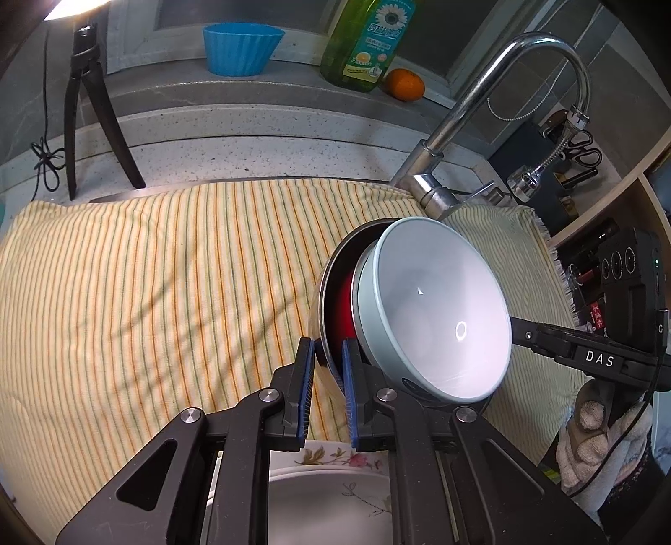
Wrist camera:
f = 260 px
**Which is closer to where the photo was taken from, the spot at pixel column 491, row 226 or the spot at pixel column 299, row 326?**
the spot at pixel column 299, row 326

**Tell me whether the spot at pixel column 171, row 394 is closer to the camera than the spot at pixel column 515, row 208.**
yes

**Estimate the true distance between the spot at pixel column 412, row 206 and the spot at pixel column 479, row 242. I need it in metres.**
0.124 m

**What's the camera depth reading for the spot at pixel column 316, row 172? I need it in metres.**
0.327 m

**What is the depth value of the spot at pixel column 412, row 206? I need it in metres.**
0.301 m

**Using depth, how far is the spot at pixel column 515, row 208 from the spot at pixel column 491, row 226? I need it in metres.**
0.149 m

